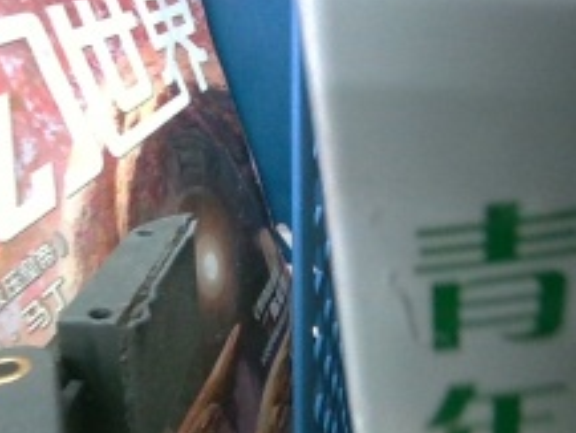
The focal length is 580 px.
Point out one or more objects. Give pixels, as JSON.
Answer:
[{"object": "white-spined magazine", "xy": [492, 229]}]

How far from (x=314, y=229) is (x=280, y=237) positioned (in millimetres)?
113

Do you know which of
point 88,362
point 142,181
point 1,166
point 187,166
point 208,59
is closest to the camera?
point 88,362

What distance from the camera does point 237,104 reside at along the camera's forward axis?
0.776 feet

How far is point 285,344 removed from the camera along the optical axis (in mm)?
244

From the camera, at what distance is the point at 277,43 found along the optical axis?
0.224 meters

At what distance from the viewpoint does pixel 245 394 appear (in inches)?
8.01

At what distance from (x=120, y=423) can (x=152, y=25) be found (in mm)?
144

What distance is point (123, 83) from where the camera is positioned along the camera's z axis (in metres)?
0.163

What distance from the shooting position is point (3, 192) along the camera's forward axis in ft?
0.386

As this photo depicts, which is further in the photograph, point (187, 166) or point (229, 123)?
point (229, 123)

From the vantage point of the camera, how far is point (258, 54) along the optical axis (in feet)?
0.745

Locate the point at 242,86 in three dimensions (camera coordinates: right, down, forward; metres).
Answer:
(-0.018, -0.052, 0.233)

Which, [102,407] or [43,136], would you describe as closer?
[102,407]

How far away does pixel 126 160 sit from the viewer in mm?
158

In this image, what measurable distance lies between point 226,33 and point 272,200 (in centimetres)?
7.2

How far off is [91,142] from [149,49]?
1.91 inches

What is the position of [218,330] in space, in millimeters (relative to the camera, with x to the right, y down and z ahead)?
(-23, 38, 193)
